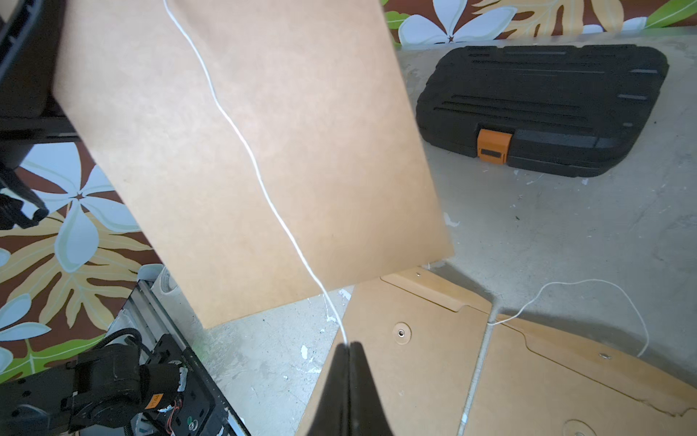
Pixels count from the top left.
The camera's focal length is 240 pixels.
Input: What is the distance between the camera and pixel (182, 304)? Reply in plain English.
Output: The distance from the camera to pixel (182, 304) comes out to 0.520 m.
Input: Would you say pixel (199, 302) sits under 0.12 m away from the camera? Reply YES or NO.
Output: NO.
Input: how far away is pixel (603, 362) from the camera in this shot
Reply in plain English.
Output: The z-distance from the camera to pixel (603, 362) is 0.223 m.
